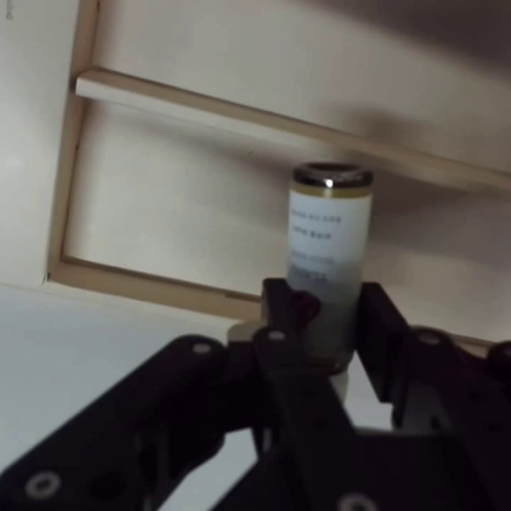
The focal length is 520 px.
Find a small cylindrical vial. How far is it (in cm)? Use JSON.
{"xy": [327, 226], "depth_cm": 15.3}
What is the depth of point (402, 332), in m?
0.133
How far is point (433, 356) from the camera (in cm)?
12.0
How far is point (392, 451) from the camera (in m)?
0.092
